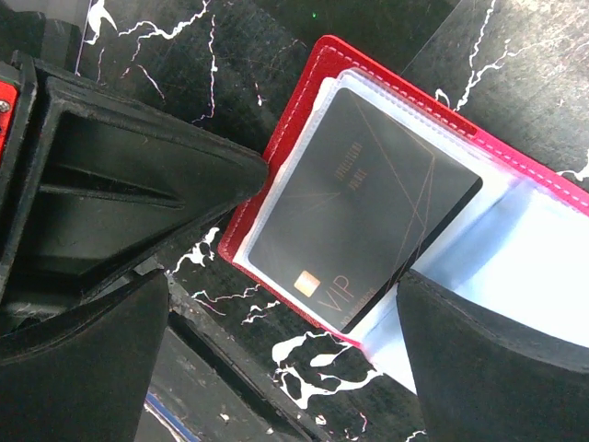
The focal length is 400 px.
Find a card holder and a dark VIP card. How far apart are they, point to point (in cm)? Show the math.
Card holder: at (537, 252), depth ≈ 13.1 cm
Dark VIP card: at (376, 191), depth ≈ 13.7 cm
Offset across the image ≈ 5.6 cm
Depth offset = 13.7 − 13.1 = 0.6 cm
Straight-line distance = √(offset across the image² + depth offset²) = √(5.6² + 0.6²) = 5.6 cm
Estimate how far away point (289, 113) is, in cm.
14.7
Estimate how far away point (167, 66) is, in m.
0.157
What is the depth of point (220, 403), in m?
0.242
